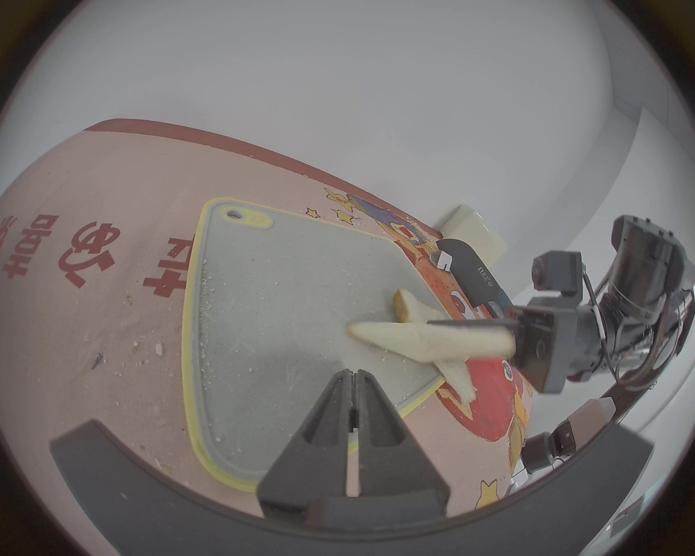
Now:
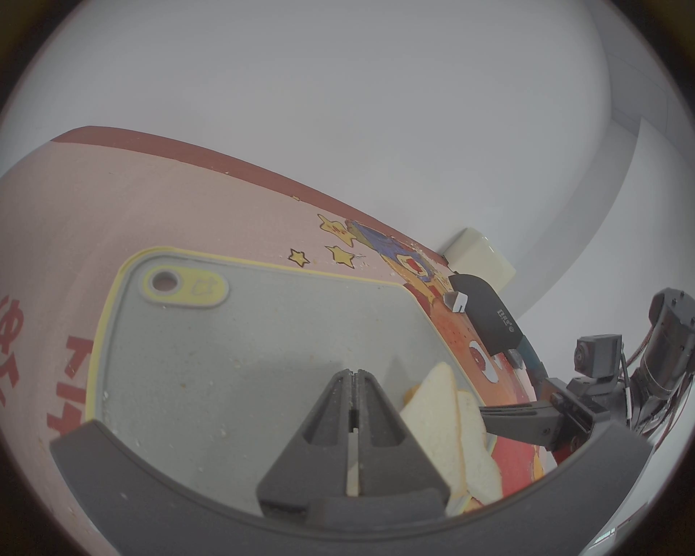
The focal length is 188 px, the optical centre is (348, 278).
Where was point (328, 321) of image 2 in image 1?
[335, 247]
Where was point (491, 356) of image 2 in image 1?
[472, 306]
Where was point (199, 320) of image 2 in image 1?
[259, 234]
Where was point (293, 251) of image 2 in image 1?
[309, 209]
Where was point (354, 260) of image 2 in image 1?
[353, 220]
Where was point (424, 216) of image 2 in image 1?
[418, 193]
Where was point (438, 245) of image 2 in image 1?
[434, 222]
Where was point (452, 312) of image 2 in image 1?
[437, 268]
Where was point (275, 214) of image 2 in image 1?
[293, 186]
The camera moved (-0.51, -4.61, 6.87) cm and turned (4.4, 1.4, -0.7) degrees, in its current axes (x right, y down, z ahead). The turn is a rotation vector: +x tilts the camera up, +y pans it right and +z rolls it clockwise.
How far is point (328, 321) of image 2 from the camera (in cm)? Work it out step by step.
Same point in image 1: (335, 247)
Lens distortion: small
Corrected for the turn = (335, 247) rotated by (-4.4, -1.4, 0.7) degrees = (331, 261)
Parallax in y = 261 - 321 = -60 px
Pixels from centre = 261 - 278 = -17 px
Depth = (focal length · move down - pixels from centre · move ahead) / parallax = (188 · (-4.61) - (-17) · 6.87) / (-60) = (-866.68 - (-116.79)) / (-60) = -749.89 / (-60) = 12.5 cm
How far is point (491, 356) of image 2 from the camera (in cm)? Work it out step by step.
Same point in image 1: (472, 306)
Lens distortion: too large to triangulate
Depth by eye ≈ 25.8 cm
